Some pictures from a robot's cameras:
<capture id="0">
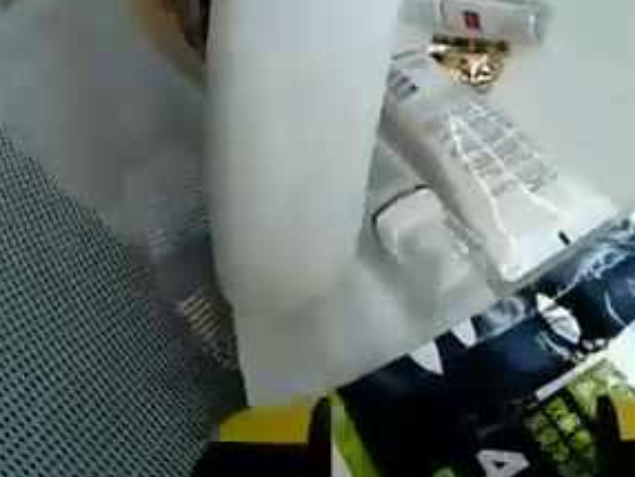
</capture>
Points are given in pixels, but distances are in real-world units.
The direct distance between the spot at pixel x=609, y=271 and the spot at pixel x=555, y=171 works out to 5.1 centimeters.
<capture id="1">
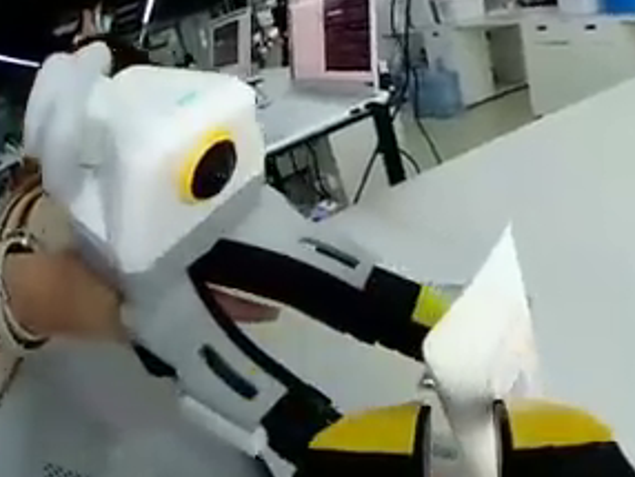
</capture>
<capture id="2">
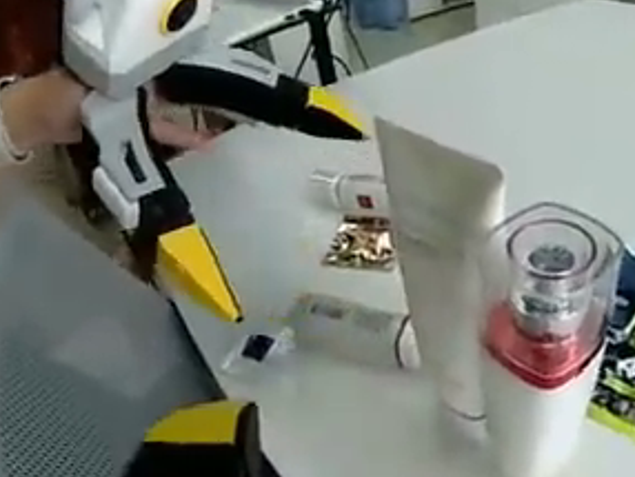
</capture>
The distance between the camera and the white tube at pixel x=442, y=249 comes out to 16.5 centimeters.
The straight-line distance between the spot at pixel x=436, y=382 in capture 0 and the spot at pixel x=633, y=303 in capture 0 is 7.8 centimeters.
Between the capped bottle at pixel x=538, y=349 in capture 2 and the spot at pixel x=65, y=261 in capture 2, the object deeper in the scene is the spot at pixel x=65, y=261 in capture 2.
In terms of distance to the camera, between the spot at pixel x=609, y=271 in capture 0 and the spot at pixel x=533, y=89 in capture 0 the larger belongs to the spot at pixel x=533, y=89 in capture 0.
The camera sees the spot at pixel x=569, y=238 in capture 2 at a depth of 12.8 centimeters.
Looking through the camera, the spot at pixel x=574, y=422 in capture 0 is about 12.5 centimeters away.
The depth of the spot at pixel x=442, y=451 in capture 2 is 24.6 centimeters.
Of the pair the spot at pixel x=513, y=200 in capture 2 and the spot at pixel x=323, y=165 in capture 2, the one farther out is the spot at pixel x=323, y=165 in capture 2.
